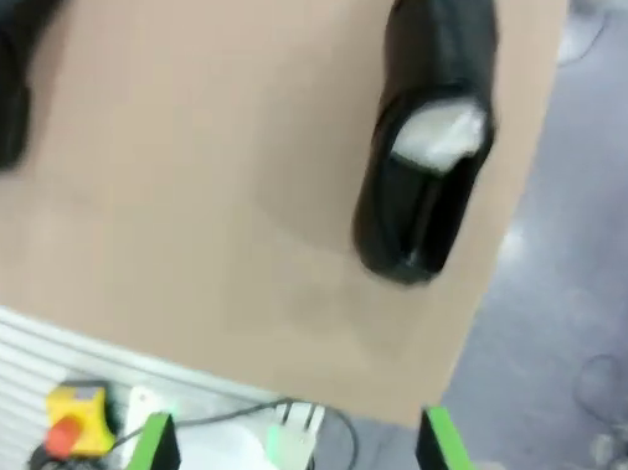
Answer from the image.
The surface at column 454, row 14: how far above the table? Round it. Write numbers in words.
five centimetres
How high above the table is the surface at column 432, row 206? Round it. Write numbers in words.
four centimetres
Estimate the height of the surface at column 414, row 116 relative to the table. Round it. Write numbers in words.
nine centimetres
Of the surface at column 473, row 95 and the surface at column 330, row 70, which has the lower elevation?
the surface at column 330, row 70
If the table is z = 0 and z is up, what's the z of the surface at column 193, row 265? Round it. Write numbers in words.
zero centimetres
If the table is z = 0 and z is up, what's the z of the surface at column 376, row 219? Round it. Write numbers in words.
eight centimetres
